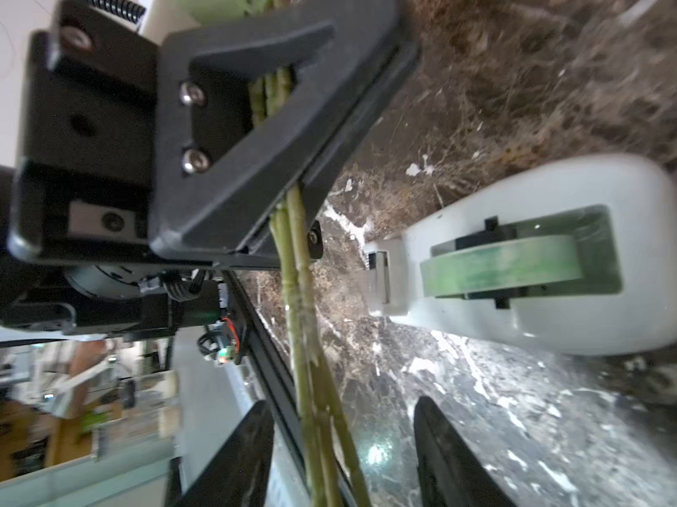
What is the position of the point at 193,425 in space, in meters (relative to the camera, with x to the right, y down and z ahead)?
(-0.294, 0.326, 0.582)

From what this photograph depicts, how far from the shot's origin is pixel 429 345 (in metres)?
0.170

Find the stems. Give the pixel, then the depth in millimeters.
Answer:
[296, 263], 81 millimeters

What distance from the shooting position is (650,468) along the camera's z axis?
0.326 feet

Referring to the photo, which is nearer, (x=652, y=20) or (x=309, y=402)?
(x=309, y=402)

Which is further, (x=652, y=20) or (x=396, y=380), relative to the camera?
(x=396, y=380)

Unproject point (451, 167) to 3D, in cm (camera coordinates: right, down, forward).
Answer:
(6.5, -4.6, 16.2)

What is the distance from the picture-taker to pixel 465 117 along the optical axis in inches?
6.14

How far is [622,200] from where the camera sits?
7.4 centimetres

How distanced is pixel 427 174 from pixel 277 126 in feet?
0.414

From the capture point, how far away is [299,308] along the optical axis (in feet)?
0.258

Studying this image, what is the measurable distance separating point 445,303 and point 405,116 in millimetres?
128

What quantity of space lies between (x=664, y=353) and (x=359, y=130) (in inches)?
5.00

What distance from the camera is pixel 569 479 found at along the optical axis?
11.7 cm

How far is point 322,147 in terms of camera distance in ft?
0.248

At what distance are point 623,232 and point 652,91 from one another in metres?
0.069

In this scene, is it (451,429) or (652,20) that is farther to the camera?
(652,20)

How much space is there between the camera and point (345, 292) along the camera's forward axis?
0.760ft

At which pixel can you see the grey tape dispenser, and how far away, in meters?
(554, 263), 0.077 meters
